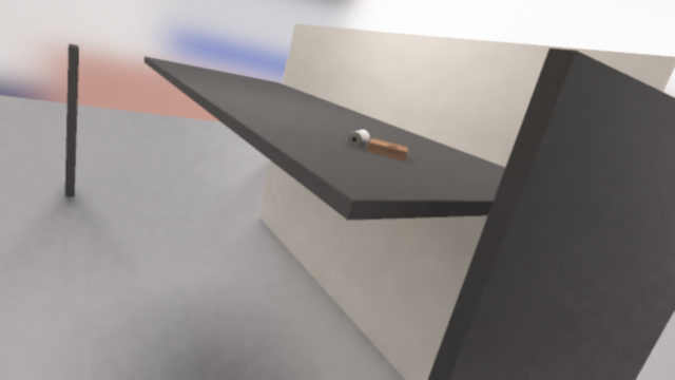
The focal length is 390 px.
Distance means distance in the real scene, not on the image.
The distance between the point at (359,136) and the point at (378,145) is 47 millimetres.
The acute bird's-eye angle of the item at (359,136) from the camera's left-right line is 69 degrees.
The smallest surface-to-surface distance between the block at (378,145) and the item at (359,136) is 8 millimetres.
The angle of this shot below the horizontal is 17 degrees.
